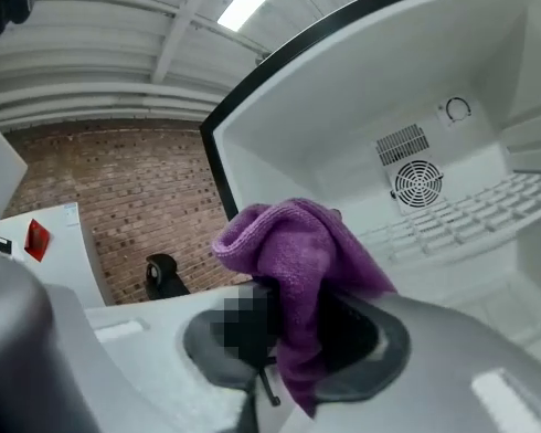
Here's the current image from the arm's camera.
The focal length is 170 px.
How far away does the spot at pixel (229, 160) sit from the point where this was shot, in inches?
6.6
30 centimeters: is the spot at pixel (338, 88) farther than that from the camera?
Nope.
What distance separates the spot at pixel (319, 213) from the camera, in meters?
0.096
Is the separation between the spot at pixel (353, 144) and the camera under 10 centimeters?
Nope.
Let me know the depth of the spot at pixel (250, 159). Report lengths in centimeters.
18.8
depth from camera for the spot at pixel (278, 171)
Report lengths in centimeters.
22.9
